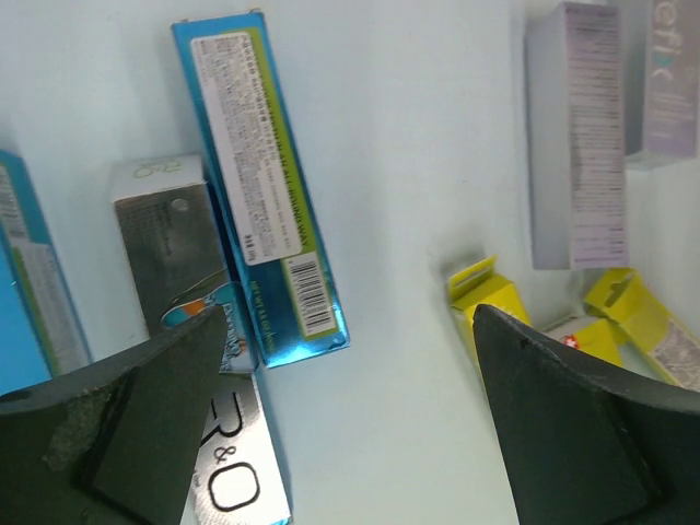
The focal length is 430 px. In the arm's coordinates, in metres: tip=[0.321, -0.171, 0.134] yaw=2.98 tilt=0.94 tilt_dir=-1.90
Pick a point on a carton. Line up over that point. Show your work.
Carton: at (270, 226)
Going straight down, the gripper lands at: (317, 305)
Gap right in the picture ~ -0.025 m
Gap up in the picture ~ 0.042 m
Picture right, in the arm's axes = (cos(yaw), sin(yaw)) = (cos(2.98), sin(2.98)) = (-0.987, 0.161)
Picture up, in the arm's axes = (-sin(yaw), cos(yaw)) = (-0.161, -0.987)
Move = gap right * picture right + gap up * picture up = -0.025 * (-0.987, 0.161) + 0.042 * (-0.161, -0.987) = (0.018, -0.045) m
Target = tip + move = (0.321, -0.171) + (0.018, -0.045) = (0.339, -0.216) m
Length of the move = sqrt(0.018**2 + (-0.045)**2) = 0.048 m
Lined up to begin with (within 0.02 m)? 0.048 >= 0.02, so no
